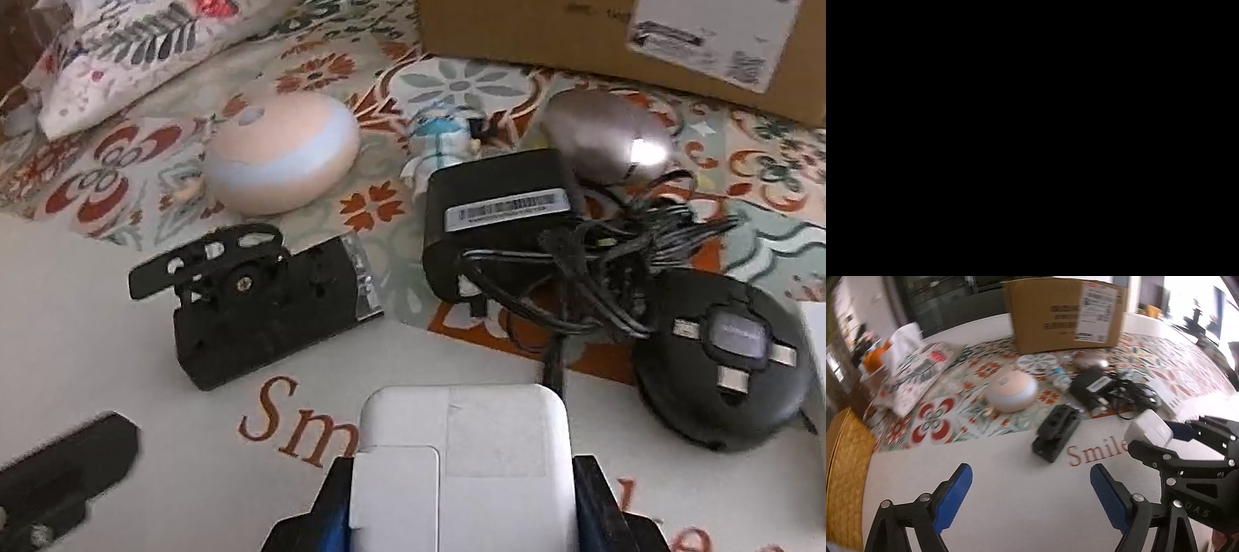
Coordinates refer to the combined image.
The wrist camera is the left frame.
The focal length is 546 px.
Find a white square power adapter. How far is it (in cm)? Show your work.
Position in the image: (466, 488)
Opposite edges: (350, 496), (575, 491)
Size in pixels = sqrt((575 - 350)**2 + (496 - 491)**2) = 225 px
Physical size ~ 4.3 cm
Distance from the camera = focal length * physical size / size in pixels = 546 * 4.3 / 225 = 10.4 cm
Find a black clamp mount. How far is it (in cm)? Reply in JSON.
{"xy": [256, 303], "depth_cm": 15.8}
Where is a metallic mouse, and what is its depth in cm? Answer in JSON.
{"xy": [610, 134], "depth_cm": 19.0}
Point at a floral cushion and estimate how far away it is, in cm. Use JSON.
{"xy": [165, 32], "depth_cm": 29.3}
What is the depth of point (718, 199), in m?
0.207
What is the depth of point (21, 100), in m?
0.314
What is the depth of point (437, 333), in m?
0.180
